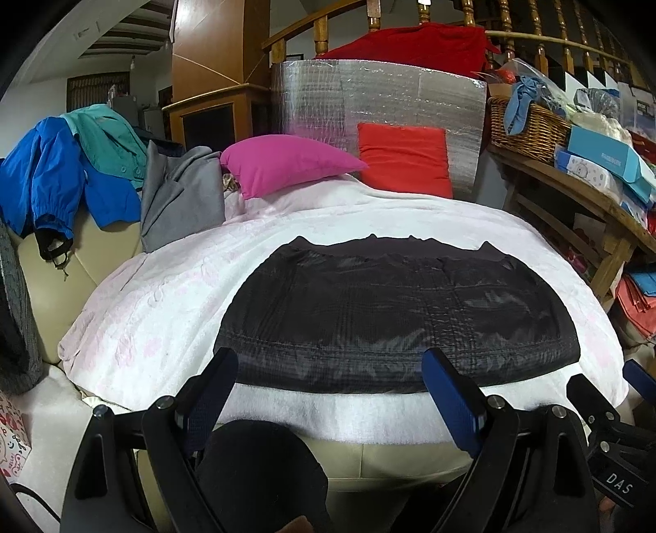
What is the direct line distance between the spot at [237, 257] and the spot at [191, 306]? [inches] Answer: 6.0 in
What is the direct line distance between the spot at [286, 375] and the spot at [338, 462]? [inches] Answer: 5.0 in
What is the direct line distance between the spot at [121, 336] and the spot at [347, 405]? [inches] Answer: 15.4 in
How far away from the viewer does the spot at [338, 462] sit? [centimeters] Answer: 23.8 cm
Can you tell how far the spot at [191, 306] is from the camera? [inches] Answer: 15.1 in
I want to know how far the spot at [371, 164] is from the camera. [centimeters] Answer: 94.8 cm
